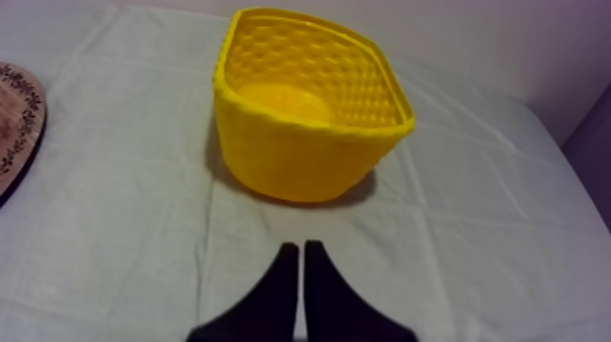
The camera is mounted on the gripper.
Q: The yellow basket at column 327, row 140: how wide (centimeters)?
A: Just about 15.4 centimeters.
